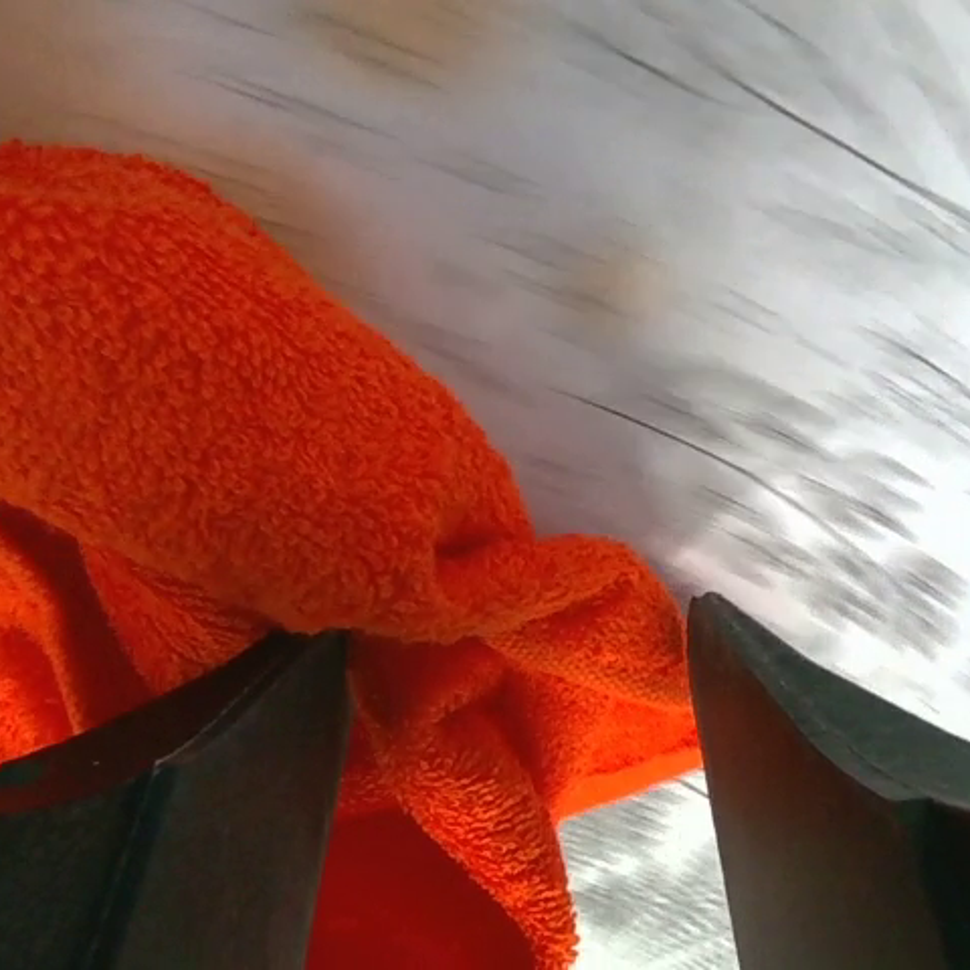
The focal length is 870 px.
Question: how much distance between gripper fingers and the orange-red towel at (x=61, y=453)
Answer: 77 millimeters

